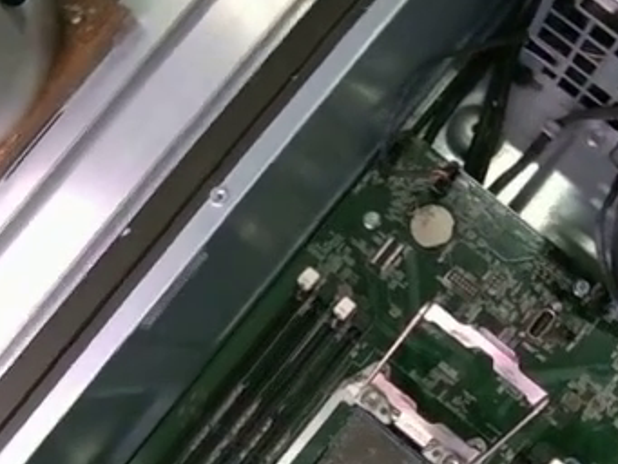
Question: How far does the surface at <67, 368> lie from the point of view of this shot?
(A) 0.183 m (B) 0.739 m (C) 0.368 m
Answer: (A)

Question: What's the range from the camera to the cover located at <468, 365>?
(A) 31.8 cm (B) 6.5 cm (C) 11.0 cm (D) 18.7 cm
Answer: (A)

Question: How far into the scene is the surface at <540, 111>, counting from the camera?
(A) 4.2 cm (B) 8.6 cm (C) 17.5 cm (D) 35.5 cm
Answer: (D)

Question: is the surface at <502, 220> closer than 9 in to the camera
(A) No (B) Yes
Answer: (A)

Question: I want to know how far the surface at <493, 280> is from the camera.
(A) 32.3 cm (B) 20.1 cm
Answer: (A)

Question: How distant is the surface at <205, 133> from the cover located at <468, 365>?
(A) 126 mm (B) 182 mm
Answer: (B)

